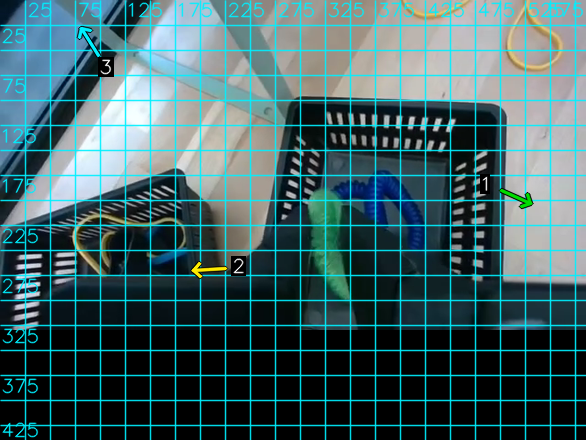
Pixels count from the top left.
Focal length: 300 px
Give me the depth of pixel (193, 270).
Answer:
From the look of it, pixel (193, 270) is 16.9 cm from the camera.
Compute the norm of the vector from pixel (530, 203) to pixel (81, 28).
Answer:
Measured in 3D, the distance from pixel (530, 203) to pixel (81, 28) is 43.8 cm.
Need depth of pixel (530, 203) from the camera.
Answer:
The distance from the camera to pixel (530, 203) is 17.7 cm.
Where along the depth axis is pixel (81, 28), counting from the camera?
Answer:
The range from the camera to pixel (81, 28) is 32.1 cm.
